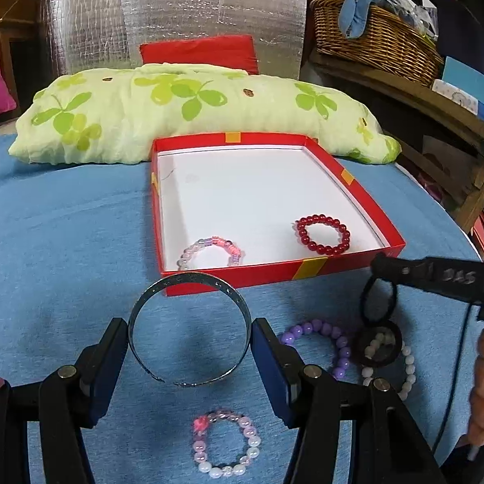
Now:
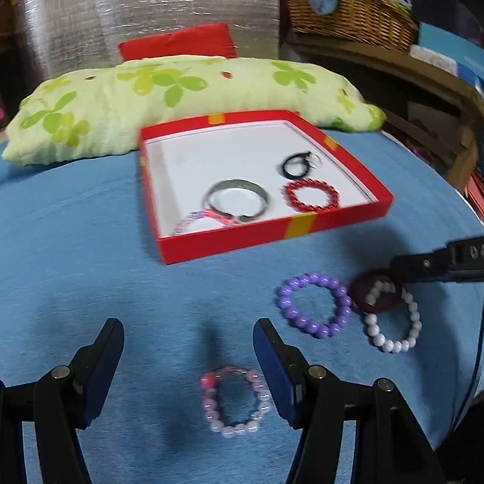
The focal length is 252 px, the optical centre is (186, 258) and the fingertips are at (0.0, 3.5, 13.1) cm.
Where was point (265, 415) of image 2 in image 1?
[252, 460]
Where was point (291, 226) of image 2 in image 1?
[300, 268]
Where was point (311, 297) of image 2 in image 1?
[313, 346]
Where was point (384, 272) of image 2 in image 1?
[386, 323]
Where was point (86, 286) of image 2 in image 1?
[82, 308]
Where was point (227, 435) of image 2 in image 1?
[213, 476]
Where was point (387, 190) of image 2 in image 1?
[398, 234]
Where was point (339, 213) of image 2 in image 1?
[350, 257]
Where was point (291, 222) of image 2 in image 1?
[301, 265]
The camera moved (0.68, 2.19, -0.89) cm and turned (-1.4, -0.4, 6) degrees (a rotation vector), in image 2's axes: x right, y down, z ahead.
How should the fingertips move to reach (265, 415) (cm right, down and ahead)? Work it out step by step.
In image 1: (252, 460)
Lens distortion: too large to triangulate
Depth: about 12.7 cm
Right of the camera: about 4.9 cm
Down from the camera: about 9.7 cm
From the fingertips = (right, down, depth) - fingertips = (4.9, 9.7, 12.7) - (0.0, 3.5, 13.1) = (4.9, 6.2, -0.4) cm
Between the fingers? no
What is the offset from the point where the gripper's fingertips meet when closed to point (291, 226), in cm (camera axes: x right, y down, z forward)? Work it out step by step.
In image 1: (300, 268)
Lens distortion: too large to triangulate
Depth: about 20.5 cm
Right of the camera: about 9.2 cm
Down from the camera: about -2.8 cm
From the fingertips = (right, down, depth) - fingertips = (9.2, -2.8, 20.5) - (0.0, 3.5, 13.1) = (9.2, -6.3, 7.4) cm
Between the fingers? no
